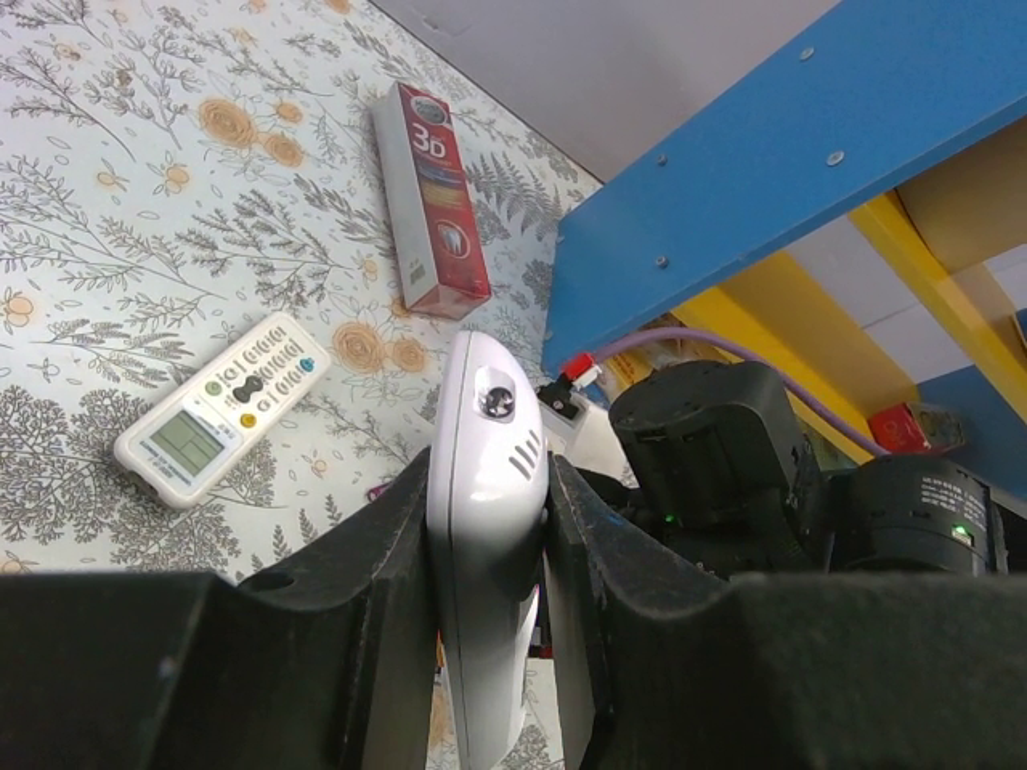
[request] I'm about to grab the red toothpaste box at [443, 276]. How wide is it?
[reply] Maybe 66mm.
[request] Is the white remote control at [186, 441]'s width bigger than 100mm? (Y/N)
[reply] N
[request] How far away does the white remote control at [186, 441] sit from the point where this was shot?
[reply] Depth: 320mm.
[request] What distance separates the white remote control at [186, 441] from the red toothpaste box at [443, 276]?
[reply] Close to 210mm.
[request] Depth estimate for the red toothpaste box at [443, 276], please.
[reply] It's roughly 454mm from the lens.
